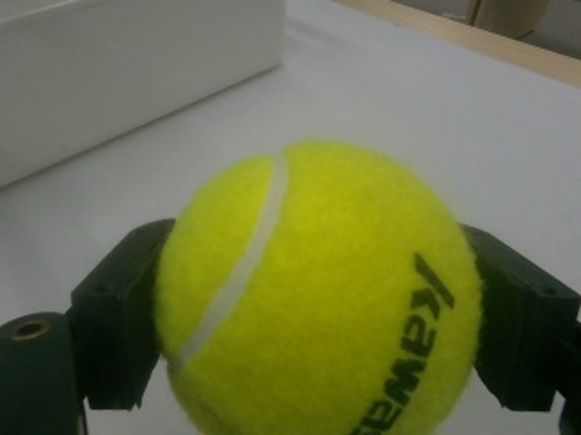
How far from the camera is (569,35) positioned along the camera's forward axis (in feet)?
6.095

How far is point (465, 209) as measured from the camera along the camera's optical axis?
23.5 centimetres

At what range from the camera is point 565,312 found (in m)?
0.069

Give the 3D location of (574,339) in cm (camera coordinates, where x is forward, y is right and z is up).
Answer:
(7.0, 4.9, -2.1)

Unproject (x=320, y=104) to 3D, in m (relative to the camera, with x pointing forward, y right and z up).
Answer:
(0.309, 0.023, 0.088)

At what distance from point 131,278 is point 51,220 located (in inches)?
7.77

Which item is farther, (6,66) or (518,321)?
(6,66)

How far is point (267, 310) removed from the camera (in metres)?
0.060

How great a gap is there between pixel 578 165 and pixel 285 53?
24.6 centimetres

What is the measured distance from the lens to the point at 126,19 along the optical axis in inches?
9.20

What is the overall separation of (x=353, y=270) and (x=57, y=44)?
235 millimetres

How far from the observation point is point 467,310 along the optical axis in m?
0.070

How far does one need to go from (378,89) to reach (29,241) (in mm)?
271

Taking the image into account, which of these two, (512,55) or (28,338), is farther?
(512,55)

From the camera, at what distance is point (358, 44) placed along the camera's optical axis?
0.379m

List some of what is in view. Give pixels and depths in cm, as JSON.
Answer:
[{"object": "yellow tennis ball", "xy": [316, 292], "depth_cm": 6.0}, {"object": "white rectangular bin", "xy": [69, 82], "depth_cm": 23.1}]

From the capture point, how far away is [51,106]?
9.15 inches

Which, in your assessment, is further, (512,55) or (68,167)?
(512,55)
